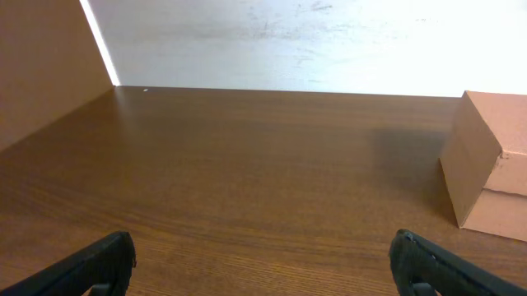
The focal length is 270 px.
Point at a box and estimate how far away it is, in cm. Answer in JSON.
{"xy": [483, 154], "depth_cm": 25.0}
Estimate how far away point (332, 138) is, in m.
0.437
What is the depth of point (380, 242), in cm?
26.9
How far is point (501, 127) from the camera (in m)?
0.247
